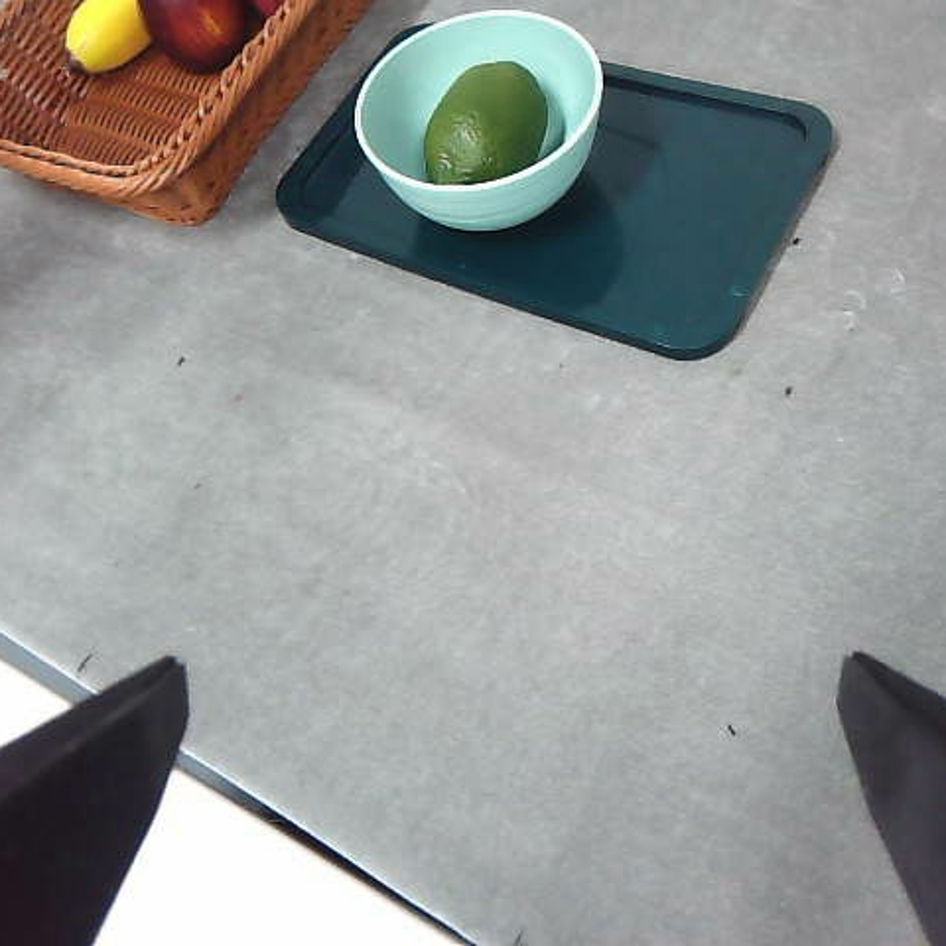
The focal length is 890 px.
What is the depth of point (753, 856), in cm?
31.4
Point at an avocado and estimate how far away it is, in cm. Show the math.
Position in the image: (483, 121)
Edges: (428, 123), (548, 123)
Span in the image = 548 − 428 = 120 px
Actual span ≈ 5.9 cm
Depth = focal length × actual span / span in the image = 890 × 5.9 / 120 = 43.8 cm
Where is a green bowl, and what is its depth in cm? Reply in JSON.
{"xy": [438, 186], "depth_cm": 40.3}
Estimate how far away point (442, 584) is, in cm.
38.0
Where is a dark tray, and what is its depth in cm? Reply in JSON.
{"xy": [694, 215], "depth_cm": 44.7}
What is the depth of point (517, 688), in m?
0.354
